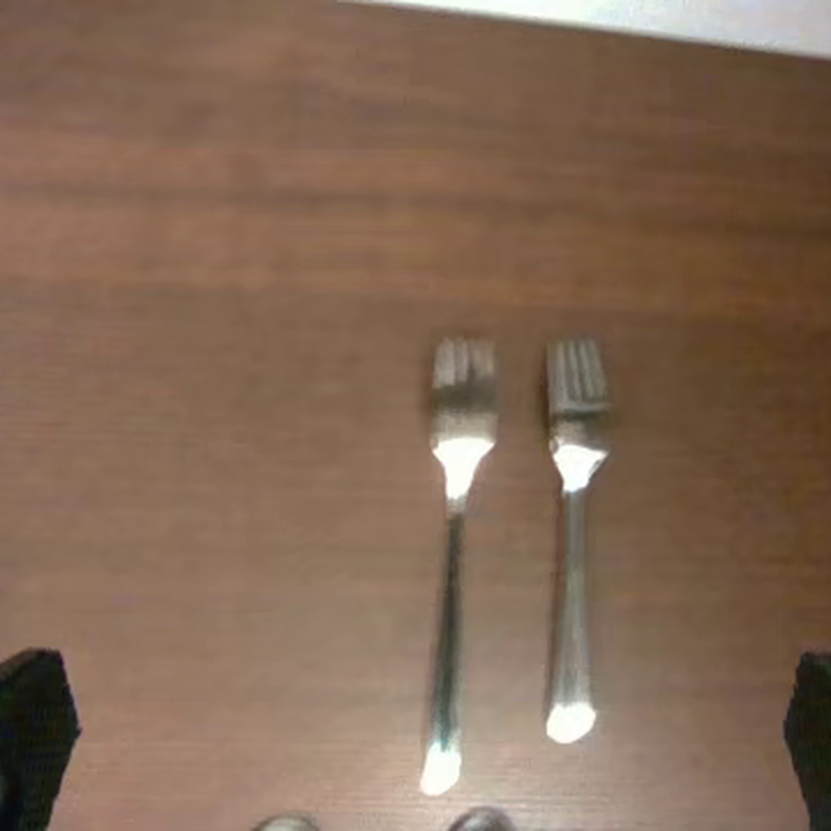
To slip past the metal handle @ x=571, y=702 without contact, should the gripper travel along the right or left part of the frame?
left

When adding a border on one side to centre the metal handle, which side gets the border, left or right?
right

